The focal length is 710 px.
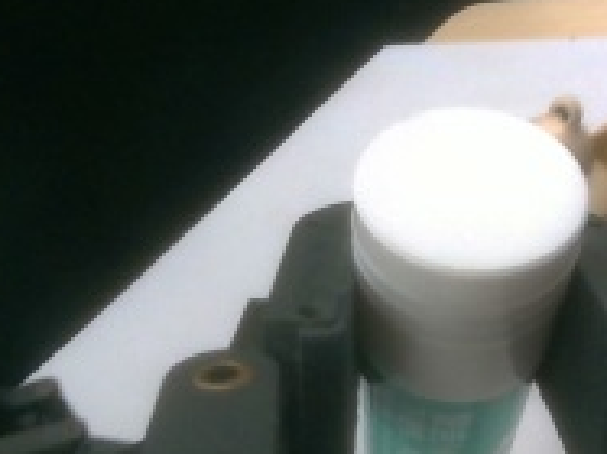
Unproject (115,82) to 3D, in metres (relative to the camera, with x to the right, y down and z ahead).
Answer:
(-0.242, -0.189, 0.952)

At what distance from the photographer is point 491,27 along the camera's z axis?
568 millimetres

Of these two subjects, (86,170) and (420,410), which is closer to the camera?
(420,410)

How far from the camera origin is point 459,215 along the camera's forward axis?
78 mm

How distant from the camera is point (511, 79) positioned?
448 millimetres

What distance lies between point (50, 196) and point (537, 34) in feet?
2.13

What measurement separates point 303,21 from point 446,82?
65.9cm

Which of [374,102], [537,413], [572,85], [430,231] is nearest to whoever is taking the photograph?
[430,231]

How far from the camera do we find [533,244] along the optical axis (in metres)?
0.07

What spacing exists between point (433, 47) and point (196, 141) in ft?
1.75

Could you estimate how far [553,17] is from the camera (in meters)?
0.52

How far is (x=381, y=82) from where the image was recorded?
21.66 inches

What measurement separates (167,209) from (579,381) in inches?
37.50

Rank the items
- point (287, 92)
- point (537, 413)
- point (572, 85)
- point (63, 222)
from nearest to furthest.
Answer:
point (537, 413) < point (572, 85) < point (63, 222) < point (287, 92)

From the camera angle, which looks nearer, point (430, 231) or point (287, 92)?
point (430, 231)

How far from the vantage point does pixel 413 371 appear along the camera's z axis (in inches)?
3.42

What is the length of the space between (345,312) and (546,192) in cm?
2.7

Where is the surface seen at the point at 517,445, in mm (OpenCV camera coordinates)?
(77, 79, 248)

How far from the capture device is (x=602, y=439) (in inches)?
2.93

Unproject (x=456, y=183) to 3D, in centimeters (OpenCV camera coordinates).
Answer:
(1.8, -0.5, 8.1)

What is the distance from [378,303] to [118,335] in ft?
1.34

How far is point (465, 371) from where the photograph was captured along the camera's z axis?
8.5 cm
